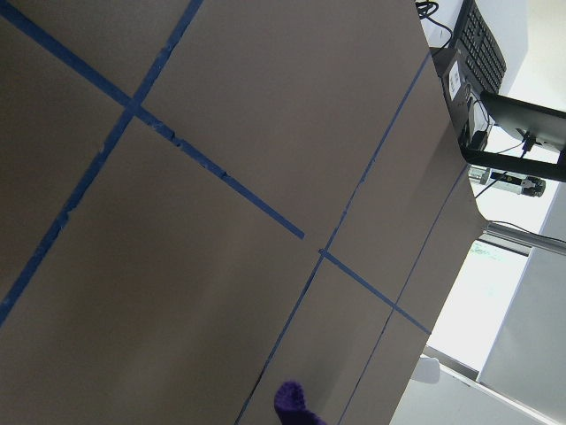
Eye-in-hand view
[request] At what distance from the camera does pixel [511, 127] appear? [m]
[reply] 1.013
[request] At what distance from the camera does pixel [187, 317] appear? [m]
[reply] 0.472
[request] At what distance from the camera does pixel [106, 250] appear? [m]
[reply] 0.370
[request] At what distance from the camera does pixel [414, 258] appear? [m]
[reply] 0.978
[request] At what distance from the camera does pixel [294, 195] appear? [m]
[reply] 0.553
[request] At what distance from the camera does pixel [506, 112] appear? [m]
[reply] 0.922
